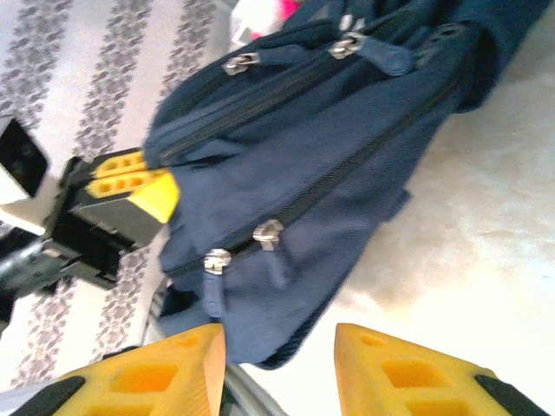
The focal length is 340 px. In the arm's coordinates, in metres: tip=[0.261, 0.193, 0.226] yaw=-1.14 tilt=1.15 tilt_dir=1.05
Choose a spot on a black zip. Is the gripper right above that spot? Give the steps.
Black zip: pixel (343, 169)
Going straight down, the gripper lands at: (546, 344)
Offset right in the image ≈ -0.027 m
Offset up in the image ≈ 0.088 m
Image right, in the arm's axes = (cos(yaw), sin(yaw)) = (cos(-1.14), sin(-1.14)) = (0.418, -0.909)
Image up, in the arm's axes = (-sin(yaw), cos(yaw)) = (0.909, 0.418)
Move = offset right · image right + offset up · image up = -0.027 · (0.418, -0.909) + 0.088 · (0.909, 0.418) = (0.069, 0.061) m
Target = tip + move = (0.261, 0.193) + (0.069, 0.061) = (0.330, 0.254) m
Length of the move = √(0.069² + 0.061²) = 0.092 m
Lined up (within 0.02 m)? 0.092 ≥ 0.02, so no
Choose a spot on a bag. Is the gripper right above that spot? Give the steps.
Bag: pixel (291, 145)
Going straight down, the gripper lands at: (546, 344)
Offset right in the image ≈ -0.039 m
Offset up in the image ≈ 0.099 m
Image right, in the arm's axes = (cos(yaw), sin(yaw)) = (cos(-1.14), sin(-1.14)) = (0.418, -0.909)
Image up, in the arm's axes = (-sin(yaw), cos(yaw)) = (0.909, 0.418)
Move = offset right · image right + offset up · image up = -0.039 · (0.418, -0.909) + 0.099 · (0.909, 0.418) = (0.074, 0.077) m
Target = tip + move = (0.261, 0.193) + (0.074, 0.077) = (0.335, 0.270) m
Length of the move = √(0.074² + 0.077²) = 0.107 m
Lined up (within 0.02 m)? 0.107 ≥ 0.02, so no
